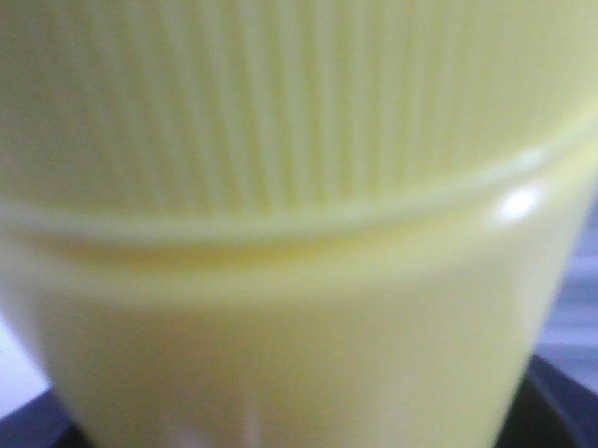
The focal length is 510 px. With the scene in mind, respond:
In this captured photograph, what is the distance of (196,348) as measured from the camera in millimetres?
41

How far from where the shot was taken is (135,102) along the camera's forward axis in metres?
0.039

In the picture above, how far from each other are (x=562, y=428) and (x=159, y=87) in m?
0.042

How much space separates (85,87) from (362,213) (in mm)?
24

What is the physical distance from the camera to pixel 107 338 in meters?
0.042

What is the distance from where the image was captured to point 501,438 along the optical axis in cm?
5.2

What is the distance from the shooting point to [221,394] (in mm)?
41

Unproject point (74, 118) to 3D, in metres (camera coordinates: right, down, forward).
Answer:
(-0.017, -0.008, 0.039)

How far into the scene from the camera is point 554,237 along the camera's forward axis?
0.174 feet

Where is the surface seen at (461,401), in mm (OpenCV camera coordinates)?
(14, 15, 46)

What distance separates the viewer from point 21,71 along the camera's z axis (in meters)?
0.038

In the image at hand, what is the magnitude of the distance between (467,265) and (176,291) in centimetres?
2.5

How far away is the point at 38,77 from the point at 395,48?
1.05 inches

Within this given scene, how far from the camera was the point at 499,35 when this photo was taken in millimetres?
40

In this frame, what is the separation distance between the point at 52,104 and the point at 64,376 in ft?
0.075

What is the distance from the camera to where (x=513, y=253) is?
1.91 inches

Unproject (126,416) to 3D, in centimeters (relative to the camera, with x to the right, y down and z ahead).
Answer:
(-1.4, 1.6, 4.3)
